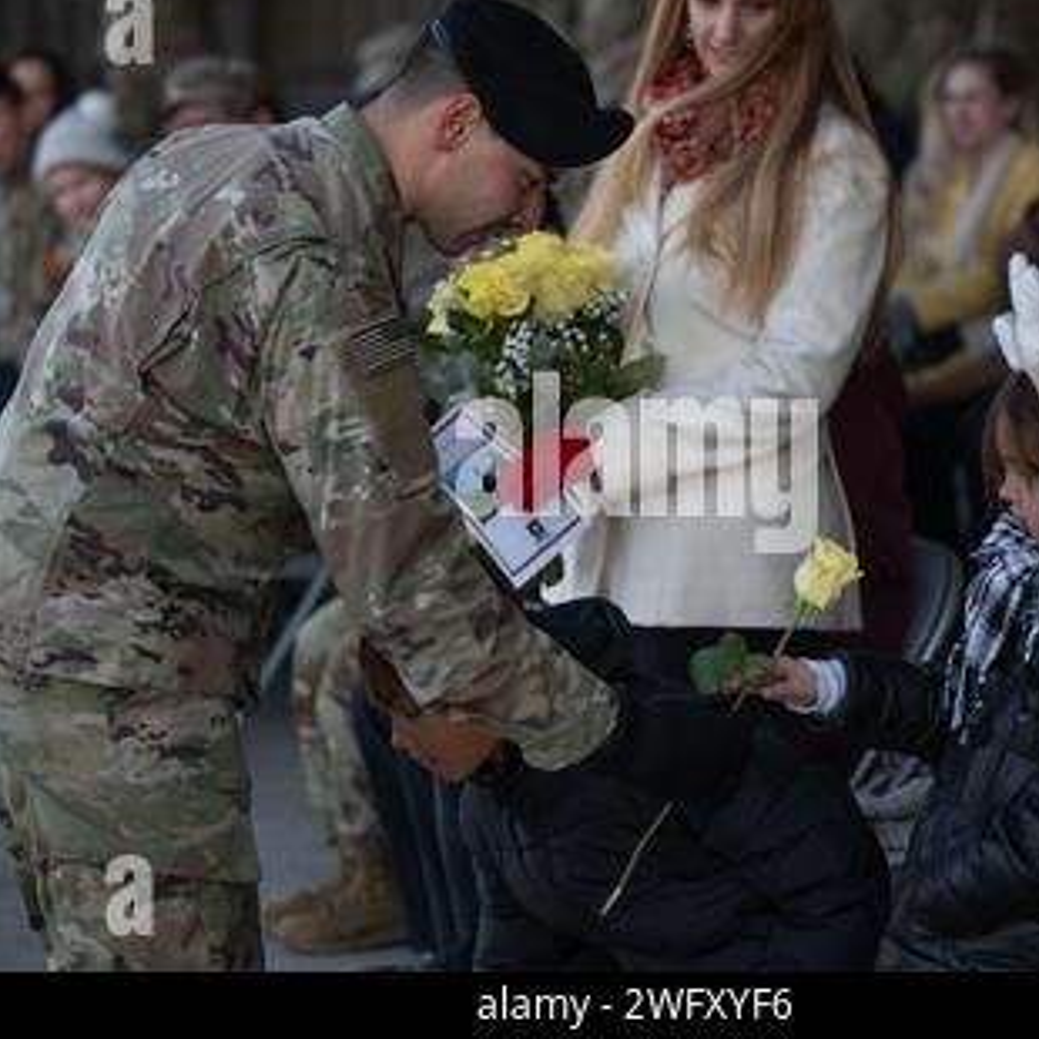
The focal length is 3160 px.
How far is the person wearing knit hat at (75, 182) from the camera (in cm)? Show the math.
Edges: (102, 90), (74, 253)
True size ~ 42.8 cm
Size in the image = sqrt((102 - 74)**2 + (253 - 90)**2) = 165 px
Depth = focal length * true size / size in the image = 3160 * 42.8 / 165 = 819.7 cm
